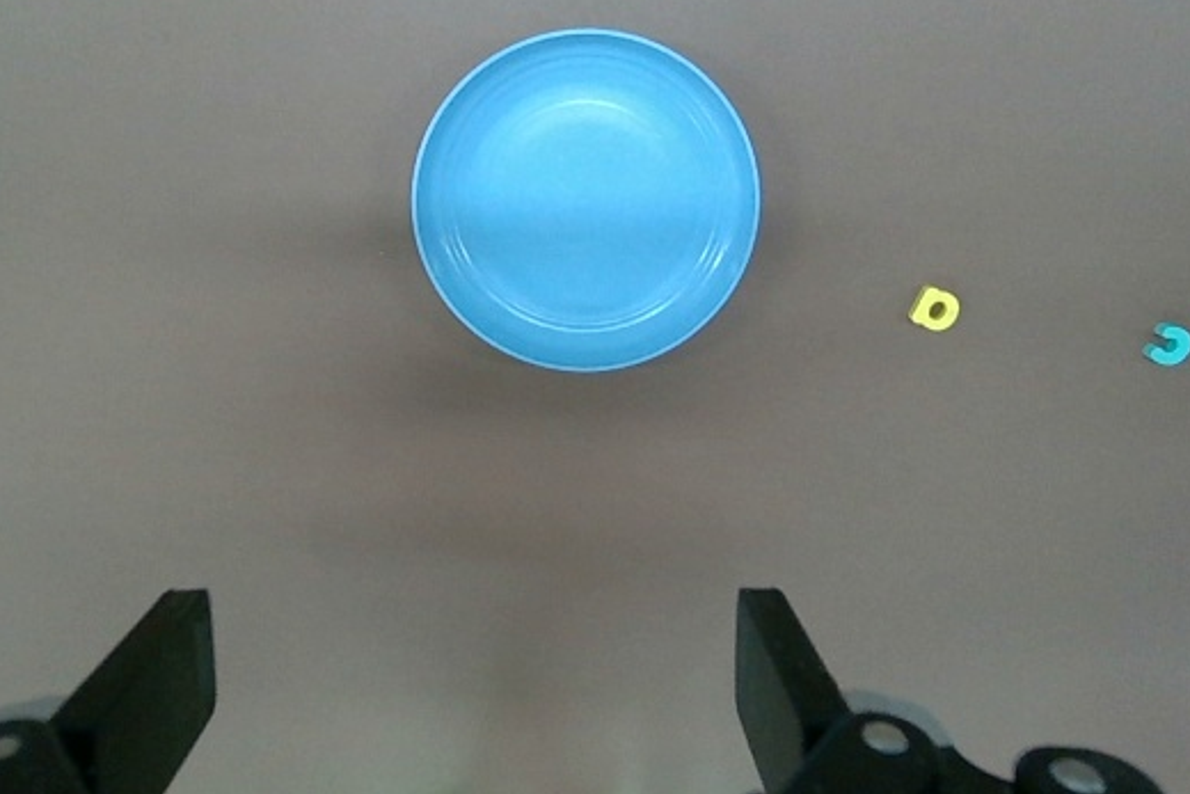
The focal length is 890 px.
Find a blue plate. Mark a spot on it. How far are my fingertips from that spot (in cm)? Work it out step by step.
Where the fingertips would meet: pixel (477, 608), depth ≈ 16.4 cm
Blue plate: pixel (584, 170), depth ≈ 51.7 cm
Ahead = object depth − fingertip depth = 51.7 − 16.4 = 35.3 cm
Right of the fingertips ≈ 4.0 cm
Down from the fingertips ≈ -12.2 cm
Total distance = √(ahead² + right² + down²) = √(35.3² + 4.0² + (-12.2)²) = 37.6 cm
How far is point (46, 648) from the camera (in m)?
0.615
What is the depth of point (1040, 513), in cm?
56.6
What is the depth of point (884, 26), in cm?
49.6
